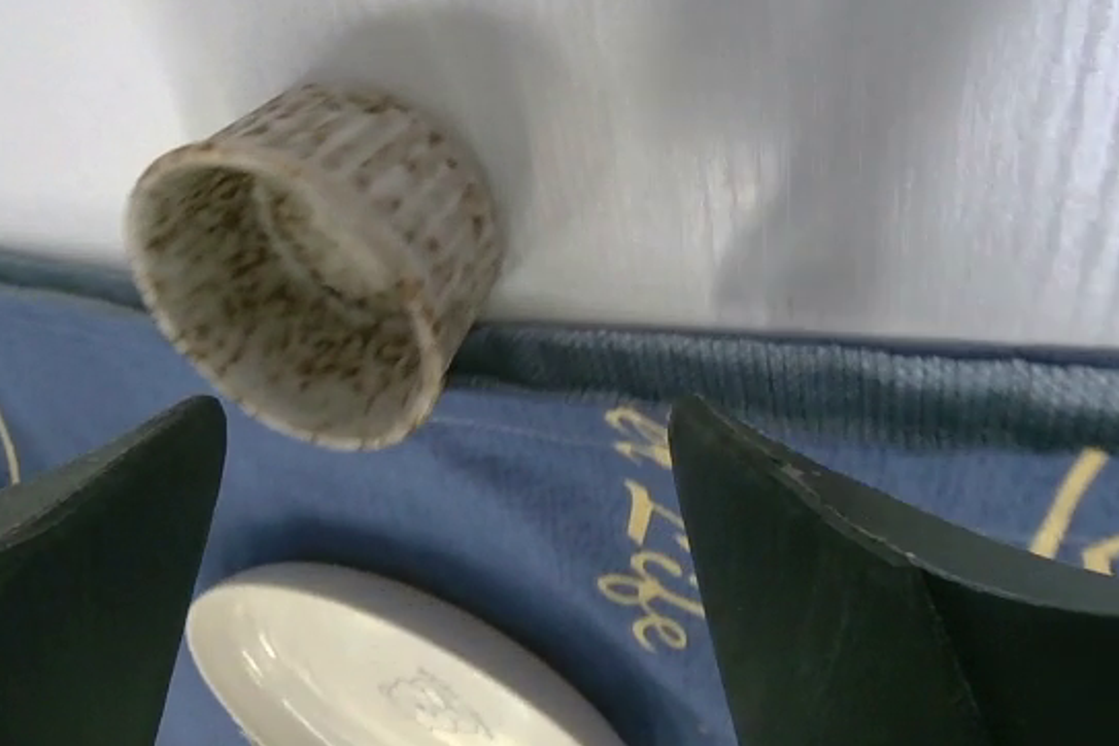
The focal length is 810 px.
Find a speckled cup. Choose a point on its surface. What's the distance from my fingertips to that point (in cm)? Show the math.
Where the fingertips would meet: at (445, 405), depth ≈ 14.9 cm
Speckled cup: at (316, 246), depth ≈ 19.0 cm
Forward = object depth − fingertip depth = 19.0 − 14.9 = 4.1 cm
Right of the fingertips ≈ -3.1 cm
Down from the fingertips ≈ -3.2 cm
Straight-line distance = √(forward² + right² + down²) = √(4.1² + (-3.1)² + (-3.2)²) = 6.1 cm
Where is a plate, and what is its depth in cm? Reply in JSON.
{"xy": [353, 674], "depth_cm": 33.3}
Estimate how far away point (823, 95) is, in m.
0.126
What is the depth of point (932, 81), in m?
0.118
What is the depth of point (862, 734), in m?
0.079
